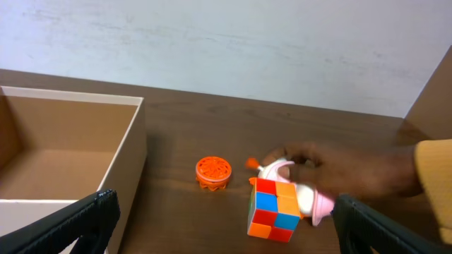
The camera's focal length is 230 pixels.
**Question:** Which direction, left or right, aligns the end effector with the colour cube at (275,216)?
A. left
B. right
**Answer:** B

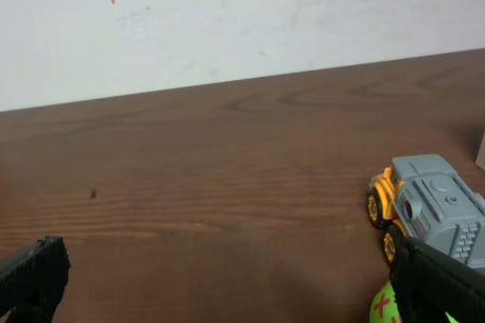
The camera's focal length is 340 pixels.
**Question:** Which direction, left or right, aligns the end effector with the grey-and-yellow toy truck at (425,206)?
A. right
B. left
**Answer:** A

